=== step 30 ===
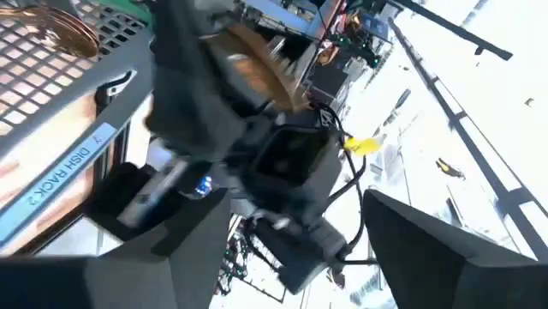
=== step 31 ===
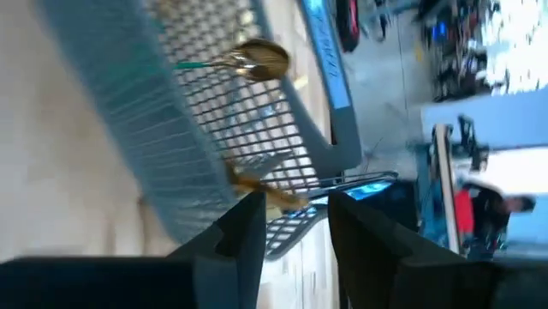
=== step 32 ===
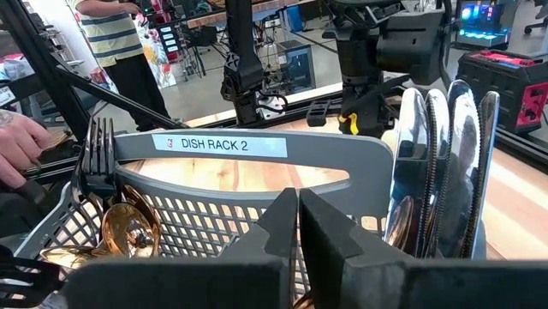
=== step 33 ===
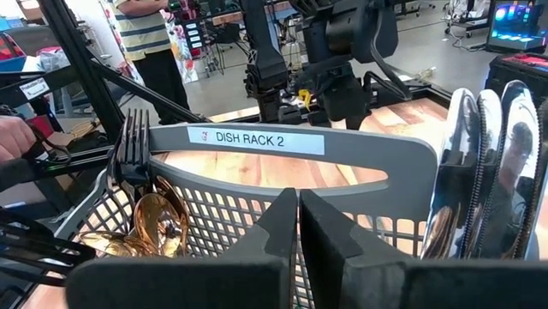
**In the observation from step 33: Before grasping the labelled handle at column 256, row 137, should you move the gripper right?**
No.

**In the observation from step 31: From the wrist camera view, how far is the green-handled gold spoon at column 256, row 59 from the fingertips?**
It's 0.163 metres.

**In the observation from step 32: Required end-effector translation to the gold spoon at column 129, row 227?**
It needs 0.125 metres left, 0.077 metres down and 0.089 metres forward.

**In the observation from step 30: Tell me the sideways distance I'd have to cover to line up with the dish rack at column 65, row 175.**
0.160 metres left, approximately.

